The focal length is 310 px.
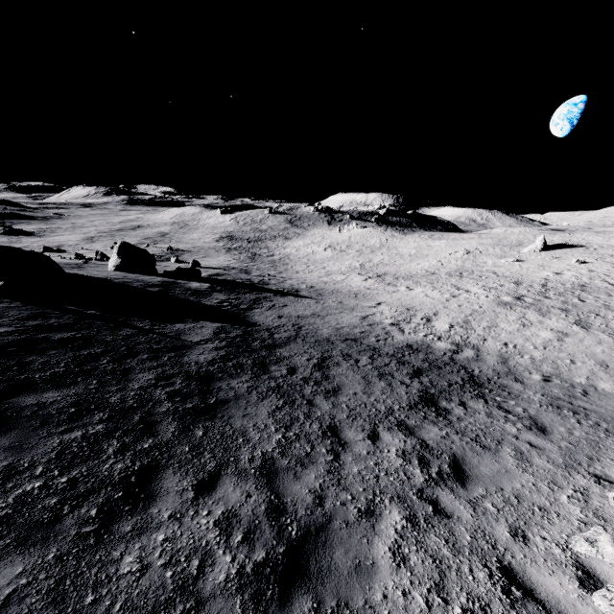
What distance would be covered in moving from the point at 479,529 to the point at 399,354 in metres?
9.42

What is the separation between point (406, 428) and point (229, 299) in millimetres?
14776

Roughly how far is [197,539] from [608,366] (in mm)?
17469

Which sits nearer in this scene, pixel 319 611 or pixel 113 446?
pixel 319 611

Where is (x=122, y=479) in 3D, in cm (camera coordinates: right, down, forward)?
(-302, 281, 502)

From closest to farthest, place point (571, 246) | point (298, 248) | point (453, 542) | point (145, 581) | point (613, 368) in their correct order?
point (145, 581), point (453, 542), point (613, 368), point (571, 246), point (298, 248)

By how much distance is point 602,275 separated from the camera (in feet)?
95.6

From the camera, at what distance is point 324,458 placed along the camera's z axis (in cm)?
656

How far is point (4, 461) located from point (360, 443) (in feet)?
21.6

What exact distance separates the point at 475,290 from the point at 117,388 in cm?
2918

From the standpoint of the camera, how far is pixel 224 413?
7562 millimetres

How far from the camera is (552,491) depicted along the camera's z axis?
20.3ft

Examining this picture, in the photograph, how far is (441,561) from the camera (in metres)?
4.50

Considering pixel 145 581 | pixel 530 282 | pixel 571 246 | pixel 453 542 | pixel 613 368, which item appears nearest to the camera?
pixel 145 581

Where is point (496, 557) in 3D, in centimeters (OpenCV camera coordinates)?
(286, 379, 464)

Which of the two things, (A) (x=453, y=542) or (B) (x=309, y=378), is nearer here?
(A) (x=453, y=542)

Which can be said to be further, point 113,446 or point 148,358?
point 148,358

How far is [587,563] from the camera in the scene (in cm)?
451

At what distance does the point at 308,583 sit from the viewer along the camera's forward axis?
13.0 feet

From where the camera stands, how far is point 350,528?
4922mm

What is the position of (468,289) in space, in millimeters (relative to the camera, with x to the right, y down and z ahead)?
(15262, -1676, 28984)

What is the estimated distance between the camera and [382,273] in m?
43.8

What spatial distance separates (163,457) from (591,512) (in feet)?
25.8
